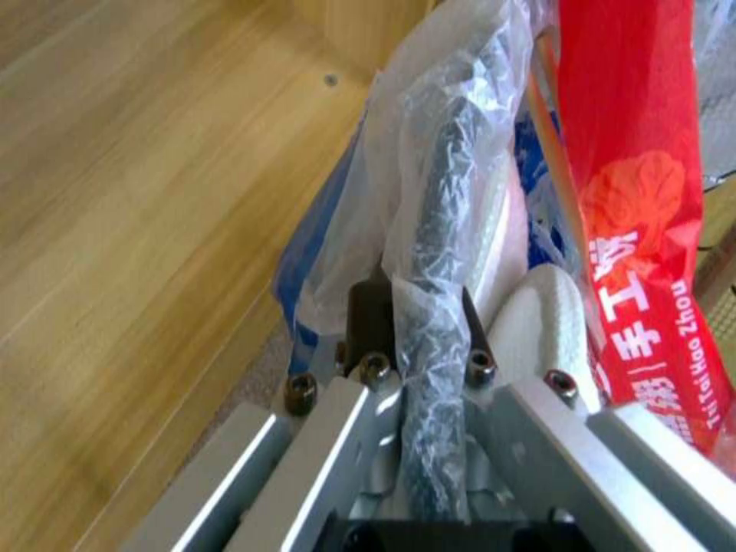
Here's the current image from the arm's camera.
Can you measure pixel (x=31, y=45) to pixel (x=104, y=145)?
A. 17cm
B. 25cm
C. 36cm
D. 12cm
D. 12cm
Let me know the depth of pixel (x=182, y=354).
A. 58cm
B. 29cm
B. 29cm
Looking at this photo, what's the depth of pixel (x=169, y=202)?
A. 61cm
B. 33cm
B. 33cm
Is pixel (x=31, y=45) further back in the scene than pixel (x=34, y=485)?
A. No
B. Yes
B. Yes
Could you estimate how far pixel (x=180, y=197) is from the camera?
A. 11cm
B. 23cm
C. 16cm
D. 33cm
D. 33cm
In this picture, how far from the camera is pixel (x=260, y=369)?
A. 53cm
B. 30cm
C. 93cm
B. 30cm
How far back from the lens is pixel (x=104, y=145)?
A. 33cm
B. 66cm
A. 33cm
